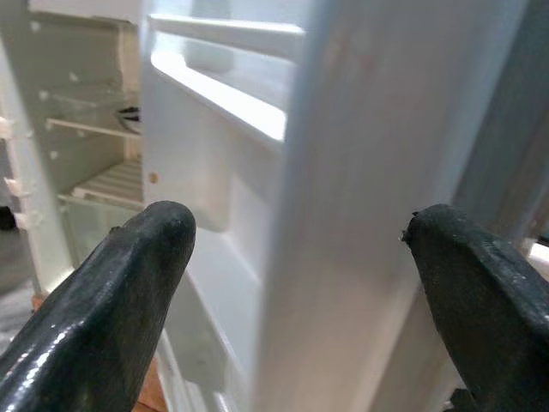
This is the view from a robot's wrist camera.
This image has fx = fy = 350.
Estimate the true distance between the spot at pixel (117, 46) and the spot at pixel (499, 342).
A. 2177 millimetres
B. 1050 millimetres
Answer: B
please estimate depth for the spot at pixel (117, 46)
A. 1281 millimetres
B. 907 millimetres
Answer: B
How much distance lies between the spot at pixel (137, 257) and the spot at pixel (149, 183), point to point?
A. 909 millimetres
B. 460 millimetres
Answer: B
